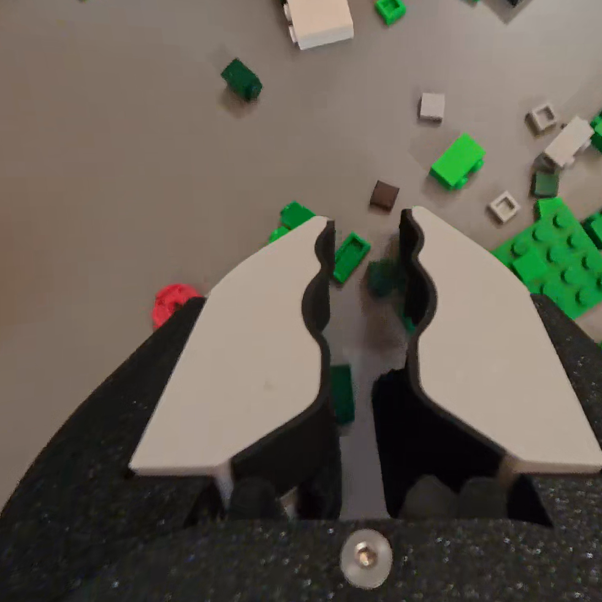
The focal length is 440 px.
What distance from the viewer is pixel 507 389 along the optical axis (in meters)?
0.07

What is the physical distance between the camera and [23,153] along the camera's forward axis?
0.547 ft

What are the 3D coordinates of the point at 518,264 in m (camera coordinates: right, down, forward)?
(0.068, -0.012, 0.129)

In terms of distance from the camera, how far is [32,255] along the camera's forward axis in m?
0.17

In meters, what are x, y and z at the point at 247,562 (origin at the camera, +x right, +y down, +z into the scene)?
(-0.005, 0.029, 0.055)

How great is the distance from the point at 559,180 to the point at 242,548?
139 millimetres

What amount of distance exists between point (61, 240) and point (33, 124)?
4.2 cm

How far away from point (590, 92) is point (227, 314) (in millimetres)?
139

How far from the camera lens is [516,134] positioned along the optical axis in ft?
0.45

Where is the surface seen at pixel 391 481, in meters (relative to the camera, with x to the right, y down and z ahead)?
(0.031, 0.057, 0.147)

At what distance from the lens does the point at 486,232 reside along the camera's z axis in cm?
13.9

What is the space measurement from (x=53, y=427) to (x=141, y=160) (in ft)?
0.30

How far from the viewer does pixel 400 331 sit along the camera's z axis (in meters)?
0.15

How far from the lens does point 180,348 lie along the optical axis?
8.8 cm

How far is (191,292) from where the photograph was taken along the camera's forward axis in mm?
154

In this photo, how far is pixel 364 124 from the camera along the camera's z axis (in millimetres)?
145
